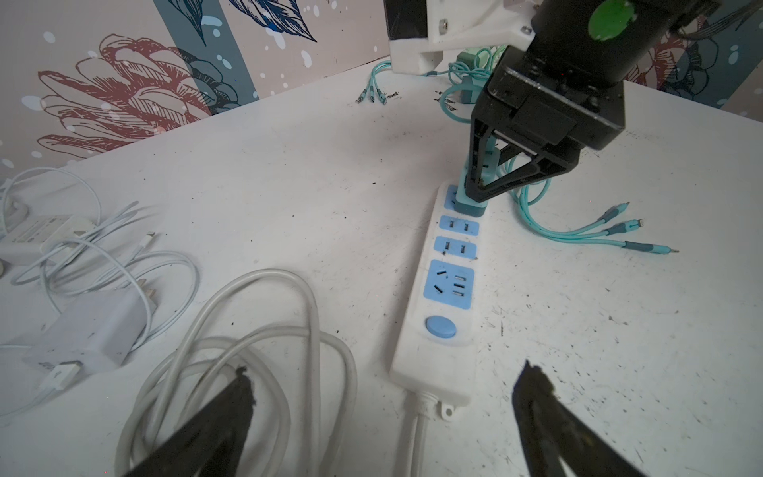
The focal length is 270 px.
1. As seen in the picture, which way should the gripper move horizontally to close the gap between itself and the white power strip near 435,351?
right
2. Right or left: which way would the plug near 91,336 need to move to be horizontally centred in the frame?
right
